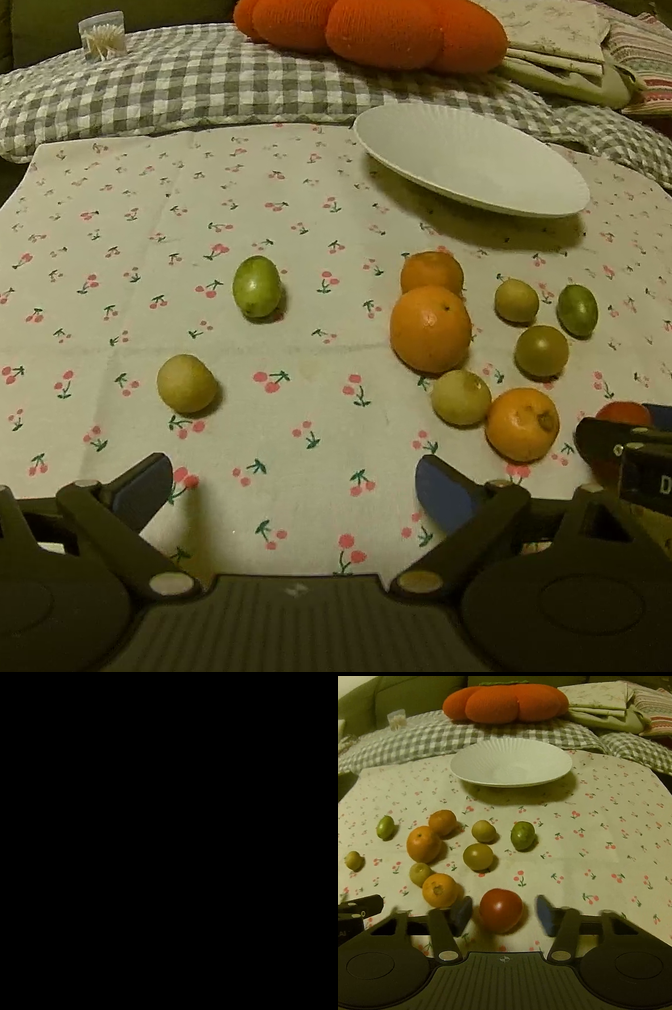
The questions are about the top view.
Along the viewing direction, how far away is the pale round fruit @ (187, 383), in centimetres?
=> 17.7
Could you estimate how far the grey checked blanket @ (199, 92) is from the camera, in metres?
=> 0.380
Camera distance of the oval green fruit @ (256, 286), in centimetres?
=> 21.9
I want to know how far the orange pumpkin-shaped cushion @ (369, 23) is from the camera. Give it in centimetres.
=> 35.6
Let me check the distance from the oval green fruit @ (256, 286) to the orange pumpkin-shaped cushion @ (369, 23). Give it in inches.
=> 13.5
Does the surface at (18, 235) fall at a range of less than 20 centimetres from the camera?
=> no
